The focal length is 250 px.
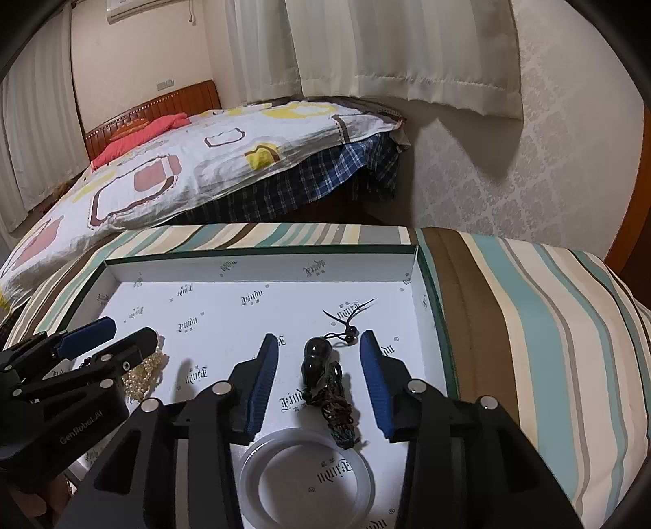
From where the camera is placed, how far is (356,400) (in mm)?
129

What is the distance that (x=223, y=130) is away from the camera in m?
0.607

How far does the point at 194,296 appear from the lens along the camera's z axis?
0.659 feet

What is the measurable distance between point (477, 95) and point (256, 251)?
558mm

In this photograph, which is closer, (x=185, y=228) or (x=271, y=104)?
(x=185, y=228)

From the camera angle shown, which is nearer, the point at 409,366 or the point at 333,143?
the point at 409,366

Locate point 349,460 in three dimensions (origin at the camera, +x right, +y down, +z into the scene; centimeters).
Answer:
(1.6, 9.2, 10.2)

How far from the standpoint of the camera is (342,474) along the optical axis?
9.9 centimetres

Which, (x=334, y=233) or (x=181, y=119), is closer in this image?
(x=334, y=233)

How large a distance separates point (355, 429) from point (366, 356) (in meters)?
0.048

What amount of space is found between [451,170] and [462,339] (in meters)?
0.653

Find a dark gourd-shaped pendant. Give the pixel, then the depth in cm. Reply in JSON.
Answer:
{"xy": [315, 361], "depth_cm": 13.7}

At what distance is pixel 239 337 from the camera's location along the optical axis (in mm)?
167

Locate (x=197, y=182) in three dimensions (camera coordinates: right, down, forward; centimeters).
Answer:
(-26.4, -21.4, 47.4)

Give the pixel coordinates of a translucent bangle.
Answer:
(305, 467)

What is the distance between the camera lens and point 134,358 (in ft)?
0.353

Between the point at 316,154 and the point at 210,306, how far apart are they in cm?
52.8

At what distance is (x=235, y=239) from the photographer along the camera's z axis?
0.940ft

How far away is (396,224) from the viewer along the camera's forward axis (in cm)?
92.9
